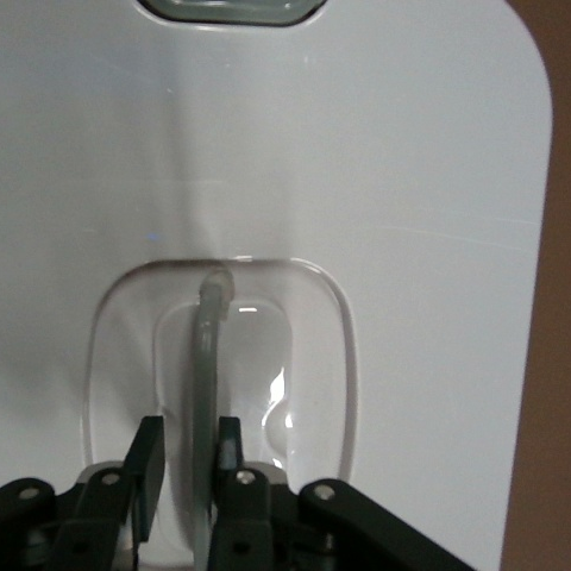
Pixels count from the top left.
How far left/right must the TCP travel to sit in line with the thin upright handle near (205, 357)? right: 0.005 m
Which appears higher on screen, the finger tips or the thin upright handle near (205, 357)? the thin upright handle near (205, 357)
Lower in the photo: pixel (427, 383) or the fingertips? the fingertips
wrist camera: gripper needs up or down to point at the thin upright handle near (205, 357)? up
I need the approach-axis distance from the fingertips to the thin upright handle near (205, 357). 0.013 m
